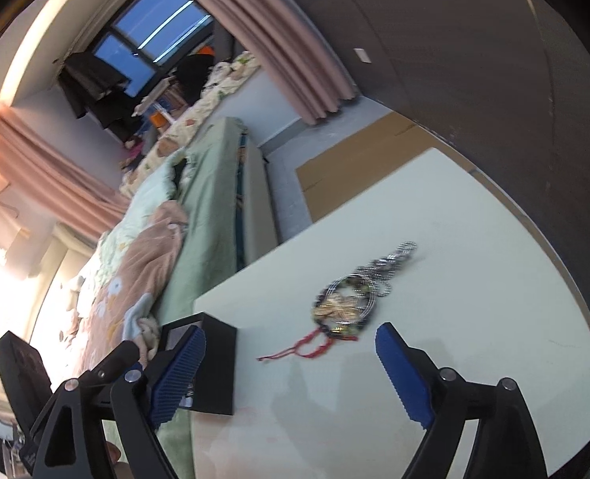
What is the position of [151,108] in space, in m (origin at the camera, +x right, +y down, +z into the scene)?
(-1.095, -1.053, 1.458)

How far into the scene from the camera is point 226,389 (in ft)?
0.771

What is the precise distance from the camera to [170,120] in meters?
1.516

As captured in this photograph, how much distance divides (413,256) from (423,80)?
0.848 m

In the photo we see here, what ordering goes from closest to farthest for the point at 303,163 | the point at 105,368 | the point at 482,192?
1. the point at 105,368
2. the point at 482,192
3. the point at 303,163

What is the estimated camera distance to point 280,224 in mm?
1179

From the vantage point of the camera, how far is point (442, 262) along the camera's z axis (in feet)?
0.635

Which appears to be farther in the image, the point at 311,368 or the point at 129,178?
the point at 129,178

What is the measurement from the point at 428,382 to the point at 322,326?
6.76 inches

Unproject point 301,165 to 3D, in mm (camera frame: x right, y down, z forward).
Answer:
(37, -438, 1390)

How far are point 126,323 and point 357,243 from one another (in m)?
0.457

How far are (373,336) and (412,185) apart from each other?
17.7 centimetres

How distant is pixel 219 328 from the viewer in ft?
0.890

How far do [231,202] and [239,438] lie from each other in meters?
0.688

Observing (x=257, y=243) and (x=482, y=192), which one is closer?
(x=482, y=192)

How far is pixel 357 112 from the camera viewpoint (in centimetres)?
139.5

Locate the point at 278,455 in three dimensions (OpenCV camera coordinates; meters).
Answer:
(-0.014, 0.209, 0.167)

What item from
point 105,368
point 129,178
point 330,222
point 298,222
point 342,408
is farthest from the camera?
point 129,178

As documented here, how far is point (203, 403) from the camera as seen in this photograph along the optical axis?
7.81 inches

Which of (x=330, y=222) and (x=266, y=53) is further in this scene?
(x=266, y=53)

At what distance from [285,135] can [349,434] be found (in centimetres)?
179.1

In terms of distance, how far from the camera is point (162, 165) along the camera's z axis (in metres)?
0.925

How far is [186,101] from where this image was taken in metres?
1.551
